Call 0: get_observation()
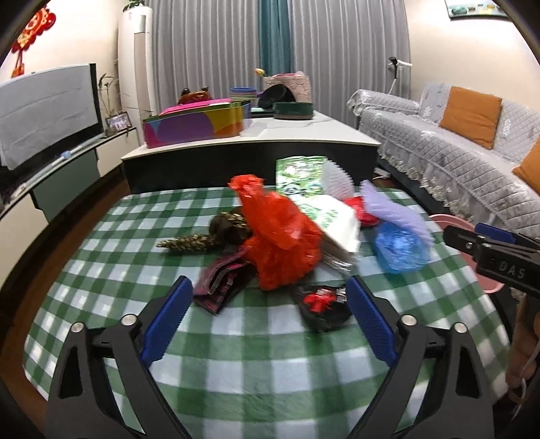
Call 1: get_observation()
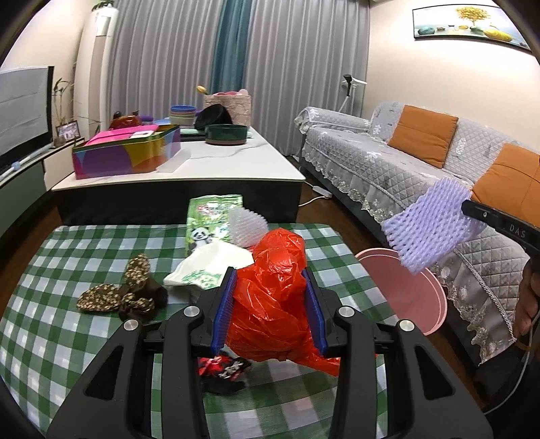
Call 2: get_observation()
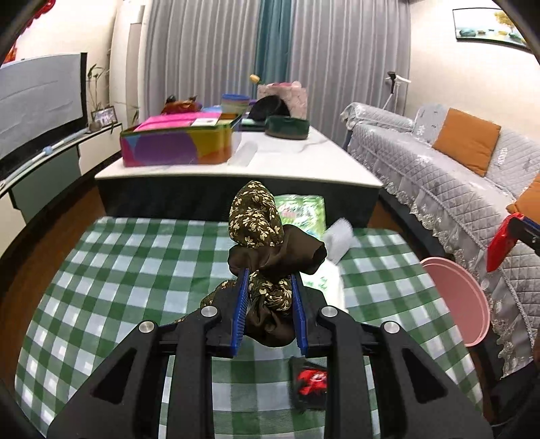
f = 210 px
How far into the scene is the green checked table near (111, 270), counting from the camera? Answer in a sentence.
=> In this image, the depth of the green checked table near (111, 270) is roughly 258 millimetres.
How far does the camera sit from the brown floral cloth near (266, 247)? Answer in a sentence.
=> The estimated depth of the brown floral cloth near (266, 247) from the camera is 127 millimetres.
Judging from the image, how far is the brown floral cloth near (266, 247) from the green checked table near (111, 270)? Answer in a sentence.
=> In the real scene, the brown floral cloth near (266, 247) and the green checked table near (111, 270) are separated by 293 millimetres, point to point.
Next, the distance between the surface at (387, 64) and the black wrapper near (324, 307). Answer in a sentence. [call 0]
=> From the surface at (387, 64) to the black wrapper near (324, 307) it is 2617 millimetres.
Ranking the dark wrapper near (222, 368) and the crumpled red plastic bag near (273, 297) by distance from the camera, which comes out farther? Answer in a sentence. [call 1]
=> Between the crumpled red plastic bag near (273, 297) and the dark wrapper near (222, 368), the one that lies farther from the camera is the dark wrapper.
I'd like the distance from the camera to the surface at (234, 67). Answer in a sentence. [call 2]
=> Seen from the camera, the surface at (234, 67) lies at a depth of 1632 millimetres.
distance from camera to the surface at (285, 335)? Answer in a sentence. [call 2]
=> The camera sees the surface at (285, 335) at a depth of 101 millimetres.
